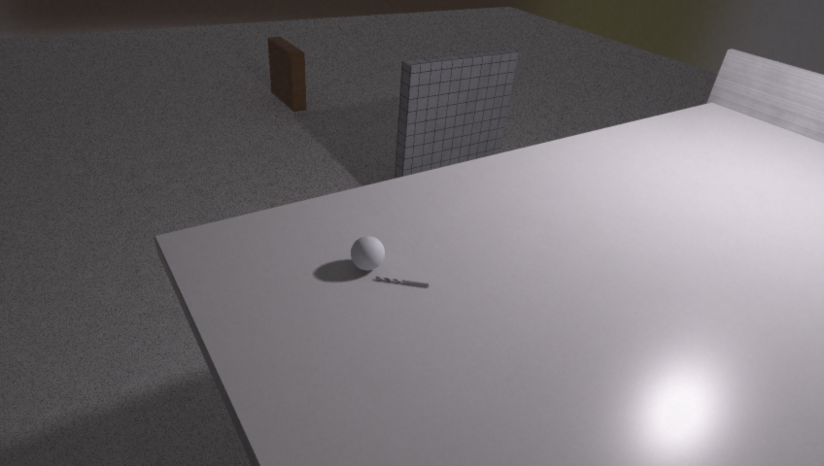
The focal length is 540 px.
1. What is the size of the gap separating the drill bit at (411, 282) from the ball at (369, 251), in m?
0.010
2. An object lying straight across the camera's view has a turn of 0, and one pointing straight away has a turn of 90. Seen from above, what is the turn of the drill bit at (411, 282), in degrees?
7
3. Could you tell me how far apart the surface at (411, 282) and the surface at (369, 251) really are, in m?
0.063
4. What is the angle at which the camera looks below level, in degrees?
34
